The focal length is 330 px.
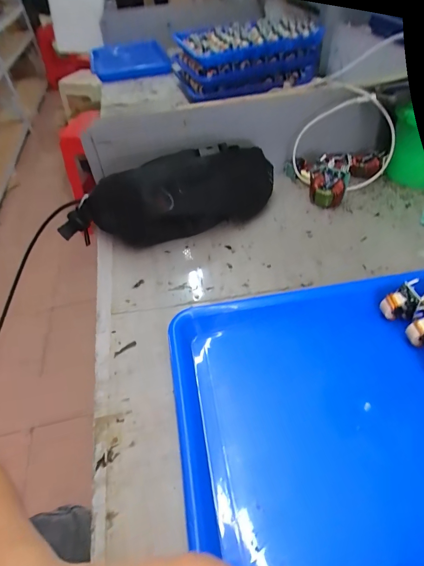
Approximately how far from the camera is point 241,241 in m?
0.462

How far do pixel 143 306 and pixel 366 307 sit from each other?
0.251 meters

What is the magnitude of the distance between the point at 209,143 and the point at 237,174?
0.079 meters

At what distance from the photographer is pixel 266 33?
71.3 cm

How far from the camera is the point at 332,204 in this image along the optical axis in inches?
19.66

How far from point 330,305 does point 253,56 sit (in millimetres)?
644

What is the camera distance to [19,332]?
128.2 centimetres

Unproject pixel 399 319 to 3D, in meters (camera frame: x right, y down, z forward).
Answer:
(0.196, 0.038, 0.349)

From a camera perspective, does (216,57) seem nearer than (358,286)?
No

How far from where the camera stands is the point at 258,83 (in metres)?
0.790

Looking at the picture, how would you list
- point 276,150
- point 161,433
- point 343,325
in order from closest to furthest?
point 161,433 < point 343,325 < point 276,150

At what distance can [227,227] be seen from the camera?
1.598ft

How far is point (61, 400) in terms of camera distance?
1.285 meters

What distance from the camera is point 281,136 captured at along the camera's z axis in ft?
1.730

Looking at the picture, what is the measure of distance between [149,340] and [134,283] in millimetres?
90

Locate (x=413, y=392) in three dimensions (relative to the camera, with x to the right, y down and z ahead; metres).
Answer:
(0.185, 0.101, 0.307)

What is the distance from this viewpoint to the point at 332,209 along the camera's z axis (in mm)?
501

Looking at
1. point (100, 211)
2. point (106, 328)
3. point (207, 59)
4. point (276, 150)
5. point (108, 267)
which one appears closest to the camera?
point (106, 328)

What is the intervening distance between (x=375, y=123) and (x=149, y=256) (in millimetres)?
418

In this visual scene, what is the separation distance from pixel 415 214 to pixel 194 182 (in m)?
0.318

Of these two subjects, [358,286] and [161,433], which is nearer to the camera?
[161,433]

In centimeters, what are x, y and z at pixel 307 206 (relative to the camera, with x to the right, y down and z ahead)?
(14.6, -11.6, 51.0)
